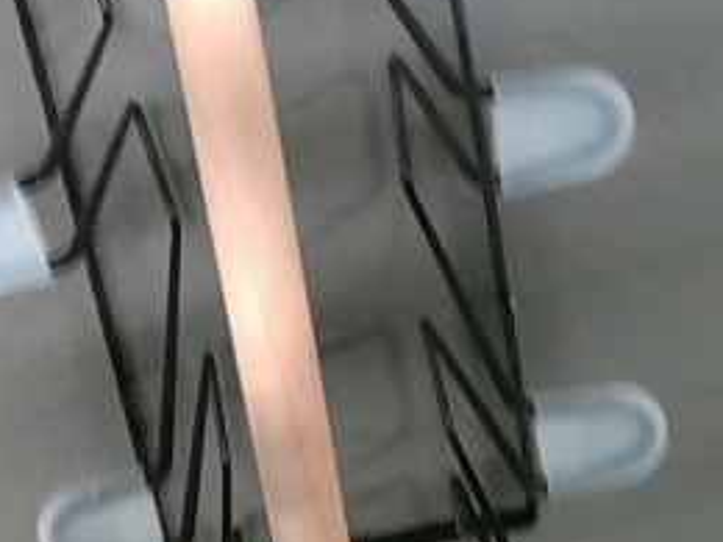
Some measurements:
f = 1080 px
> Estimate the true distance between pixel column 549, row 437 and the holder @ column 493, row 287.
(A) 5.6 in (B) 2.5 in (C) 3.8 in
(B) 2.5 in
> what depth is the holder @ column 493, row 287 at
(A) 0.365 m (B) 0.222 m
(A) 0.365 m
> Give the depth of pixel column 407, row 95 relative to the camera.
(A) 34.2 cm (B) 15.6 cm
(A) 34.2 cm
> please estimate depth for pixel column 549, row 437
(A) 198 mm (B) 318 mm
(B) 318 mm
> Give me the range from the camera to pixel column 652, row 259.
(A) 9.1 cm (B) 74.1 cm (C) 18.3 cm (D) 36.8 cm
(D) 36.8 cm
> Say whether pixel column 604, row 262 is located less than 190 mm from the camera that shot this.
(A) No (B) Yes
(A) No
